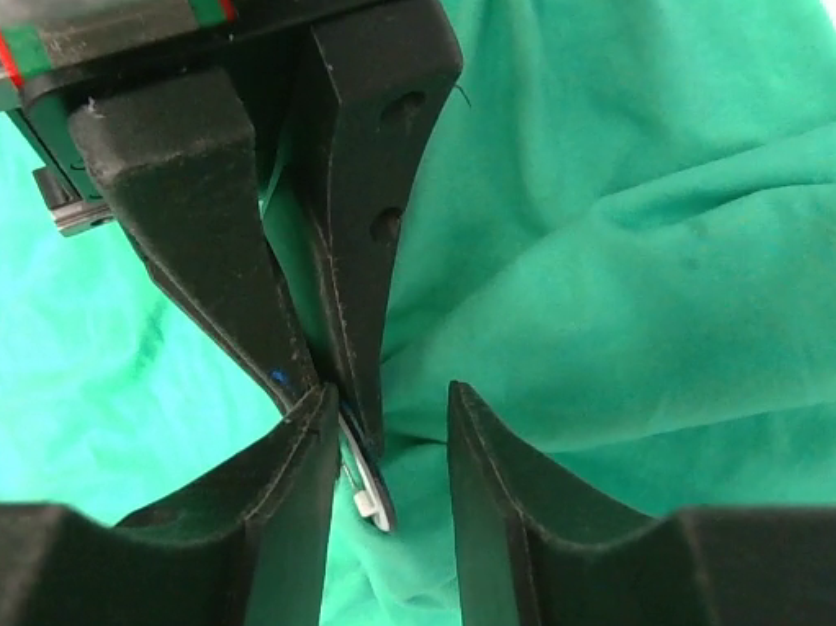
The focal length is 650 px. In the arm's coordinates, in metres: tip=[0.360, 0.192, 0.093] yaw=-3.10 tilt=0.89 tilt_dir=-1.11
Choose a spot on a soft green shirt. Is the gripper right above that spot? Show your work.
Soft green shirt: at (660, 242)
Where the gripper would land: (462, 369)
Error right in the picture ≈ 0.053 m
Error up in the picture ≈ 0.037 m
Picture right, in the arm's axes = (cos(yaw), sin(yaw)) = (cos(-3.10), sin(-3.10)) = (-0.999, -0.042)
Picture up, in the arm's axes = (-sin(yaw), cos(yaw)) = (0.042, -0.999)
Move = error right × picture right + error up × picture up = 0.053 × (-0.999, -0.042) + 0.037 × (0.042, -0.999) = (-0.051, -0.039) m
Target = tip + move = (0.360, 0.192) + (-0.051, -0.039) = (0.309, 0.153) m
Length of the move = √((-0.051)² + (-0.039)²) = 0.064 m
Lined up (within 0.02 m)? 0.064 ≥ 0.02, so no
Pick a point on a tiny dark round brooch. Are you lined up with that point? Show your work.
Tiny dark round brooch: at (370, 496)
Where the gripper would land: (462, 369)
Error right in the picture ≈ -0.008 m
Error up in the picture ≈ -0.027 m
Picture right, in the arm's axes = (cos(yaw), sin(yaw)) = (cos(-3.10), sin(-3.10)) = (-0.999, -0.042)
Picture up, in the arm's axes = (-sin(yaw), cos(yaw)) = (0.042, -0.999)
Move = error right × picture right + error up × picture up = -0.008 × (-0.999, -0.042) + (-0.027) × (0.042, -0.999) = (0.007, 0.027) m
Target = tip + move = (0.360, 0.192) + (0.007, 0.027) = (0.367, 0.219) m
Length of the move = √(0.007² + 0.027²) = 0.028 m
Lined up (within 0.02 m)? 0.028 ≥ 0.02, so no
